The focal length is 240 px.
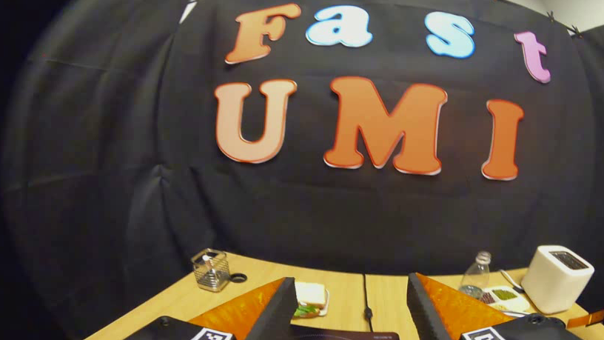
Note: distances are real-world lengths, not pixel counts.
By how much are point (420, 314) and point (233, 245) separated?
2.969 feet

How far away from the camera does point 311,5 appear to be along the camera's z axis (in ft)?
2.181

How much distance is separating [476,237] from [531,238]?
0.919 feet

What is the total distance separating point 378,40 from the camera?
62.0 centimetres

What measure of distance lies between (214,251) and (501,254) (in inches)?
38.42

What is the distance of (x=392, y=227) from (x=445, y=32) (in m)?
0.767

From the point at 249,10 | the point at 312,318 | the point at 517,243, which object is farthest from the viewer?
the point at 249,10

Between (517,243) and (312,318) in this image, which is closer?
(312,318)

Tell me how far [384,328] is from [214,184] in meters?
0.772

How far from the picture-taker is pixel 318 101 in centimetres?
69.0

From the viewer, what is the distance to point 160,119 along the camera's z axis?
2.611 feet

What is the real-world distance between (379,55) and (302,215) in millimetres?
639

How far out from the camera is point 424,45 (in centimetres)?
58.1

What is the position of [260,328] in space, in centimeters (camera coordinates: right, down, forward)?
(-2.5, 8.7, 9.1)

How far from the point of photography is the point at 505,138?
0.532m

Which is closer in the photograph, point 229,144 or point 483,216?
point 483,216

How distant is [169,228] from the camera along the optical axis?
0.799m

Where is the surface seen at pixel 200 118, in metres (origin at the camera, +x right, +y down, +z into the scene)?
(-0.400, -0.218, 0.840)

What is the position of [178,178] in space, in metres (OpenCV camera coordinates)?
(-0.489, 0.035, 0.844)

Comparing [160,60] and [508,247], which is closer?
[508,247]

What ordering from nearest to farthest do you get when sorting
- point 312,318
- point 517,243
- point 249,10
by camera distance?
1. point 312,318
2. point 517,243
3. point 249,10

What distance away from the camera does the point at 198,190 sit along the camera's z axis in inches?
35.49

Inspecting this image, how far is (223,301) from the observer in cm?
50.5
